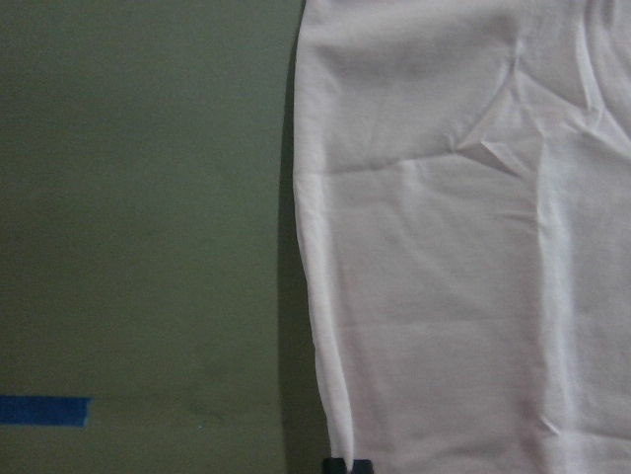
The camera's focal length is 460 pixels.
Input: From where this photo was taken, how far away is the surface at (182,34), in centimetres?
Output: about 18.1 centimetres
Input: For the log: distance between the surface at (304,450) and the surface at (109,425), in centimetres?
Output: about 7.3 centimetres
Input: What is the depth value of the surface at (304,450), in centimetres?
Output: about 17.4 centimetres
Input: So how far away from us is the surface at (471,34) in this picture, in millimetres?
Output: about 193 millimetres
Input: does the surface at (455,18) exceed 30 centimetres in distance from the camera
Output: no
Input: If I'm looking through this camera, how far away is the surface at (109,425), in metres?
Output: about 0.168 metres
